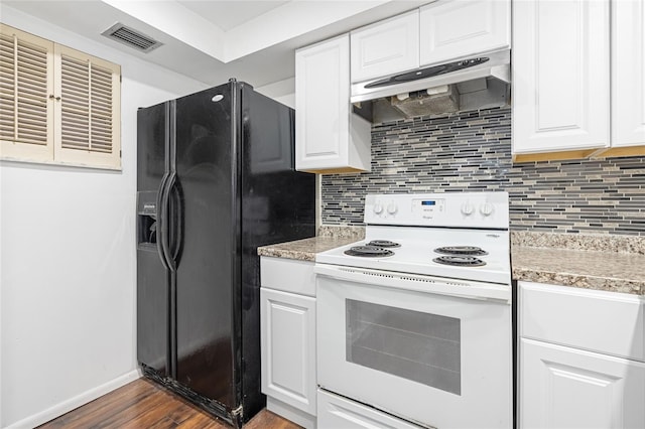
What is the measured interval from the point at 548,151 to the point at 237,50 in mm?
1892

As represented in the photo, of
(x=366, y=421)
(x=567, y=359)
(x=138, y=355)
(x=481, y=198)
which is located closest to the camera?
(x=567, y=359)

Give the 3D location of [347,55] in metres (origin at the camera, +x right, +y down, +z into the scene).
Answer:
(0.14, -0.89, 1.79)

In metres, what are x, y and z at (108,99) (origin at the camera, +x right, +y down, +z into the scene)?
(-1.31, -0.71, 1.95)

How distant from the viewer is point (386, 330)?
1.34m

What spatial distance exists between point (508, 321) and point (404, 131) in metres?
1.27

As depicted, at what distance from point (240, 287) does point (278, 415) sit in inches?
29.5

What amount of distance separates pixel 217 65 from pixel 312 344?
1.95m

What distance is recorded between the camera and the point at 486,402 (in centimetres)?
112

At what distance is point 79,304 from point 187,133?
118cm

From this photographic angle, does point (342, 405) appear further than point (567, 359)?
Yes

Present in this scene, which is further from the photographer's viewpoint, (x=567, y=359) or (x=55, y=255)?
(x=55, y=255)

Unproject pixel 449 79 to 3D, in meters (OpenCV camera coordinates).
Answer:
(0.58, -0.61, 1.45)

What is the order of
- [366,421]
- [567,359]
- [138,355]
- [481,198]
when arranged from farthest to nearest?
[138,355]
[481,198]
[366,421]
[567,359]

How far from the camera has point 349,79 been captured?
70.5 inches

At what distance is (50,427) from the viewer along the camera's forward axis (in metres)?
1.65

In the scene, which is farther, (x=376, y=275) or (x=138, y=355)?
(x=138, y=355)

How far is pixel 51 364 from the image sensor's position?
67.9 inches

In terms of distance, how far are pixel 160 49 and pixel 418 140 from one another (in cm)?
171

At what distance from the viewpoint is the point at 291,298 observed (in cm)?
164

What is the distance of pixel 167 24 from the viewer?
1.82 metres

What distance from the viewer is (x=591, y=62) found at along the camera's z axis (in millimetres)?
1257

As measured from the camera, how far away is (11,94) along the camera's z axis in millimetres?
1570
